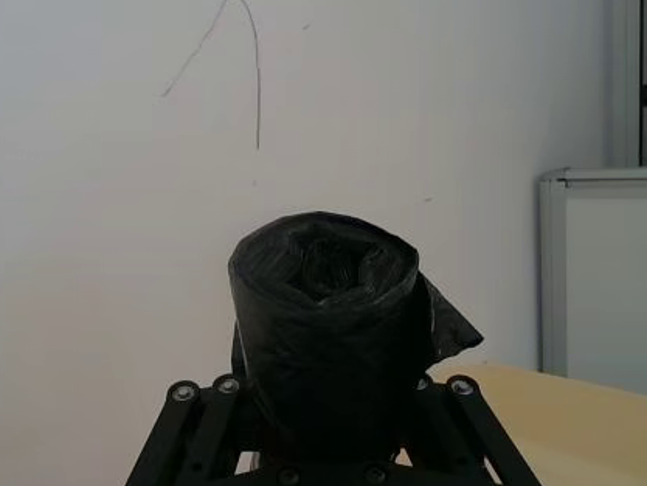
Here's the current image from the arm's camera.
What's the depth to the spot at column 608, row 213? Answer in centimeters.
I'd estimate 77.9 centimeters.
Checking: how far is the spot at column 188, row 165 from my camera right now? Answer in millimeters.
The depth is 389 millimeters.
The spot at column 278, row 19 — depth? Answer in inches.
That's 16.7 inches.
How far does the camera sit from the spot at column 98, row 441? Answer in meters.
0.367 meters.
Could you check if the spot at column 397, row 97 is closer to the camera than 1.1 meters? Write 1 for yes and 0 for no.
1
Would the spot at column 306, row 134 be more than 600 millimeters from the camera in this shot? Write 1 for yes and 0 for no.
0
